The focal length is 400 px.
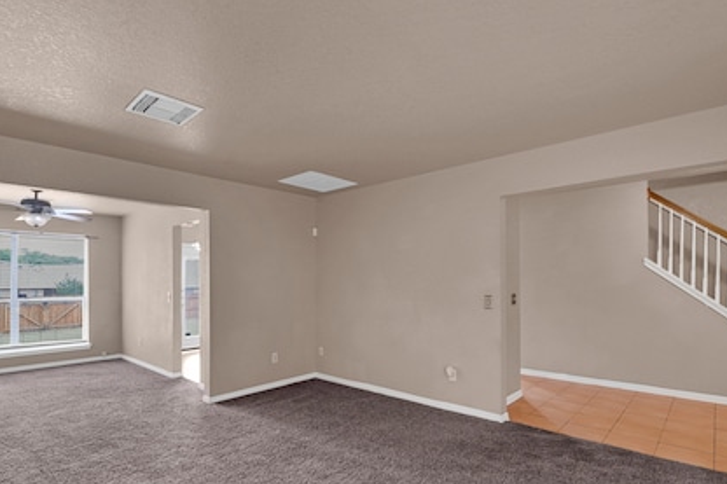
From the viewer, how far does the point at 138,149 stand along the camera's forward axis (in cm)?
357

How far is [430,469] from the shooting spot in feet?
8.91

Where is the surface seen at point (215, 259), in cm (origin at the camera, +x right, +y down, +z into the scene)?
(-167, 23, 452)

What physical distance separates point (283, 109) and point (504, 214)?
229 centimetres

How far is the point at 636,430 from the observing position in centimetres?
341

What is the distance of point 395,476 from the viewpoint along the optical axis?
2605 mm

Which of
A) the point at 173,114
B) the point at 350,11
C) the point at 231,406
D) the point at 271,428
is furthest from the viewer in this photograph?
the point at 231,406

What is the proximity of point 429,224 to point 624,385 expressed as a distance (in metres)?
3.11

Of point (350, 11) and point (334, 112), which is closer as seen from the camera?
point (350, 11)

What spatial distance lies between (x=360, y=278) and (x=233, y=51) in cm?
333

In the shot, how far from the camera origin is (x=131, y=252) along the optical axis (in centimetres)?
688

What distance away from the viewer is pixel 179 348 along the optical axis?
221 inches

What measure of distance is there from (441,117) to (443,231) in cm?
156

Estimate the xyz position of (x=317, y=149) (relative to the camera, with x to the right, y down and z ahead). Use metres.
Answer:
(-0.41, -0.78, 3.65)

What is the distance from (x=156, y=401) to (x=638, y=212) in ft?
20.0

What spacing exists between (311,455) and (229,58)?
2708 mm

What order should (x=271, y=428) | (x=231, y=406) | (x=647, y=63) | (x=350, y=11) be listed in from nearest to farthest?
(x=350, y=11), (x=647, y=63), (x=271, y=428), (x=231, y=406)

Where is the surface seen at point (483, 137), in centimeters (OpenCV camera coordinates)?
(97, -82, 341)

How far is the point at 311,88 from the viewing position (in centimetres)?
252

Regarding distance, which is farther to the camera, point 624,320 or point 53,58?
point 624,320

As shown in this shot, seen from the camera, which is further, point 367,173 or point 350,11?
point 367,173

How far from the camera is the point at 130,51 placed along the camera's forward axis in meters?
2.10

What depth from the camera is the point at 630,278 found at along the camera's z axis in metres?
4.82
